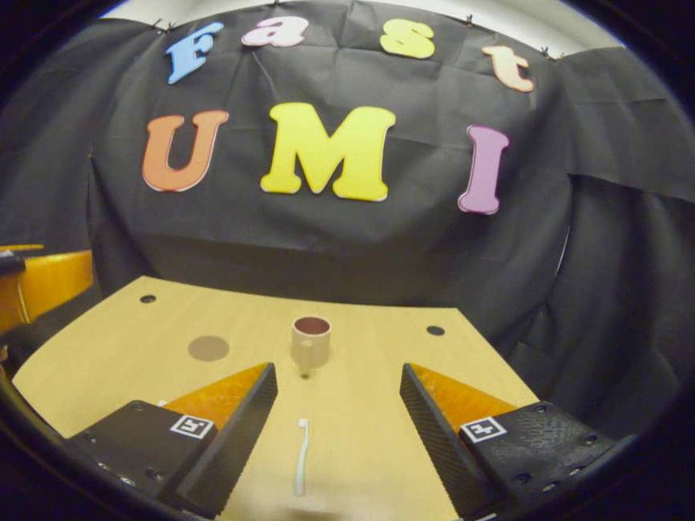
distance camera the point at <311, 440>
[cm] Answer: 32.9 centimetres
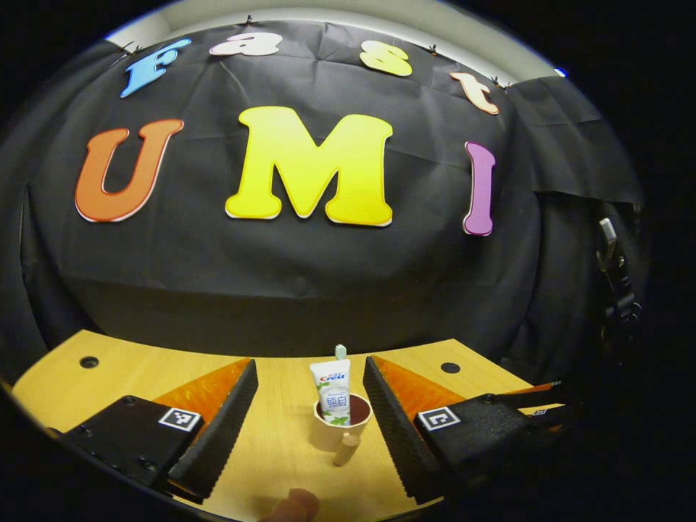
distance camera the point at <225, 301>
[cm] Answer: 41.4 centimetres
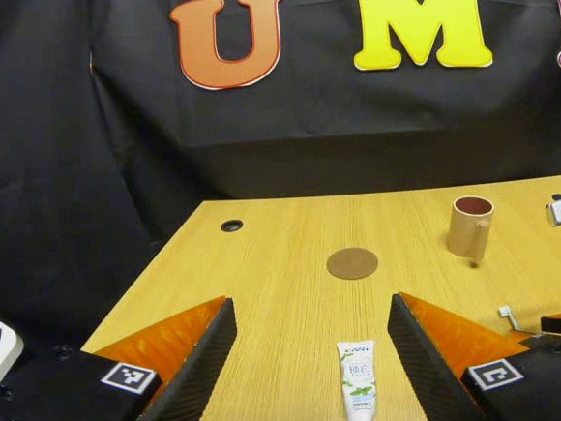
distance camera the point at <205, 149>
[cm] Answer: 88.0 centimetres
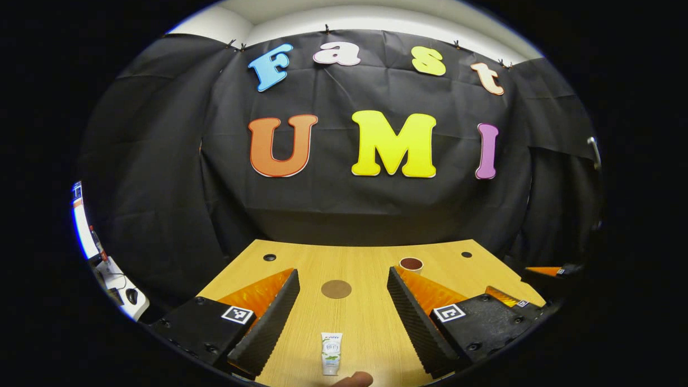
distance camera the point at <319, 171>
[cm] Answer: 77.8 centimetres
